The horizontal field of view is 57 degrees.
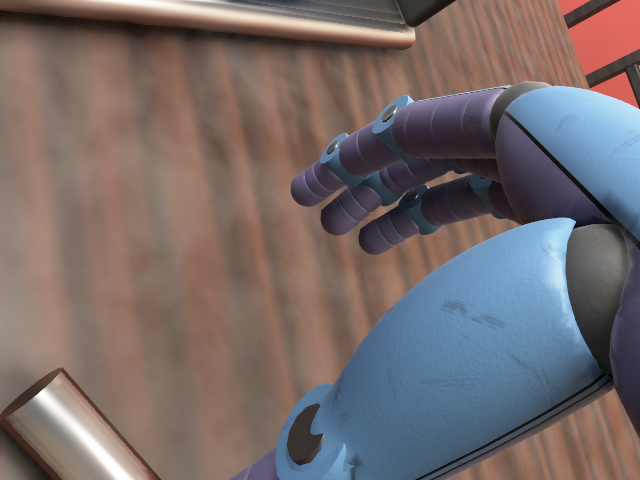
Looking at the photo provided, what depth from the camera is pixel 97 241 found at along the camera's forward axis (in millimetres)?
275

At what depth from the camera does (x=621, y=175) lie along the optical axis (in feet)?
0.287

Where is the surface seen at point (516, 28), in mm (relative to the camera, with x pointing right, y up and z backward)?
(286, 308, -852)

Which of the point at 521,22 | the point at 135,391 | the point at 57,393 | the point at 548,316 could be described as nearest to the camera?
the point at 548,316

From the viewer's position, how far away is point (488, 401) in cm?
8.6

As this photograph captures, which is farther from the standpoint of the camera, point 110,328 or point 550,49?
point 550,49

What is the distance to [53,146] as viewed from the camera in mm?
274

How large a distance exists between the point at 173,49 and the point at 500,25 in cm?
59.3

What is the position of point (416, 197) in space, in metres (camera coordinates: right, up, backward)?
(0.036, 0.016, -0.220)

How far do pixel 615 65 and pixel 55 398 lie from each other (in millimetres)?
1892

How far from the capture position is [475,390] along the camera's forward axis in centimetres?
8.6

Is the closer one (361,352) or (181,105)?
(361,352)

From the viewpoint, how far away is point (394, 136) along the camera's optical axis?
0.177 metres

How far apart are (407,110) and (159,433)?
0.187m

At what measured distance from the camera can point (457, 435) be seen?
0.089 m

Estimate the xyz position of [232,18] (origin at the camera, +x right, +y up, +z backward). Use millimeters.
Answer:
(-55, 138, -365)

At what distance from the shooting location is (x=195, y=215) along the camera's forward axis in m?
0.321

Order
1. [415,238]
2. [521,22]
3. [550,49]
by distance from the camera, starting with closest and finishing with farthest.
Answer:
[415,238]
[521,22]
[550,49]

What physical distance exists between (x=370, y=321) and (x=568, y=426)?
293 mm

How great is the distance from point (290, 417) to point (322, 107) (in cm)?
35.2

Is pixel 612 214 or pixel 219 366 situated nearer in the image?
pixel 612 214

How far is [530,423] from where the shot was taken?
0.287 ft

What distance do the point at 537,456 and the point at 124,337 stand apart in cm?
39.2
